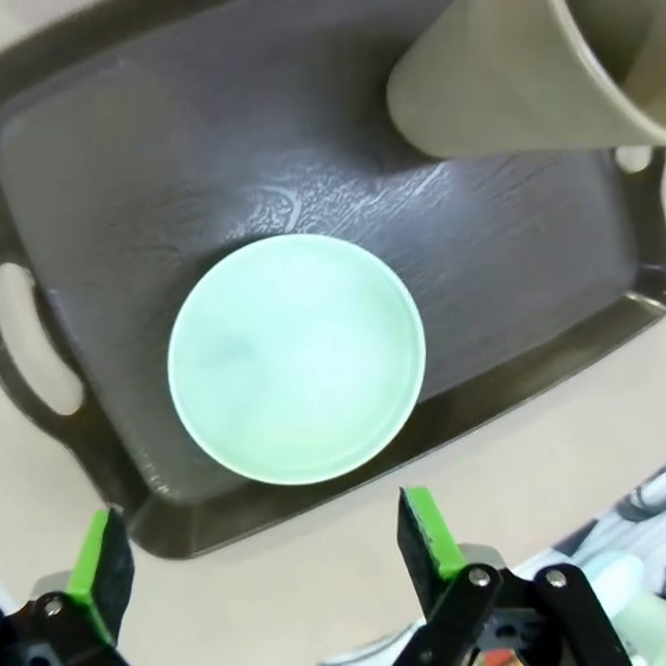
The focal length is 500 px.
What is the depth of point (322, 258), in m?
0.221
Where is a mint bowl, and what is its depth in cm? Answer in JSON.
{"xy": [297, 357], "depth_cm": 26.3}
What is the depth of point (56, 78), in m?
0.216
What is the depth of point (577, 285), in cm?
29.5
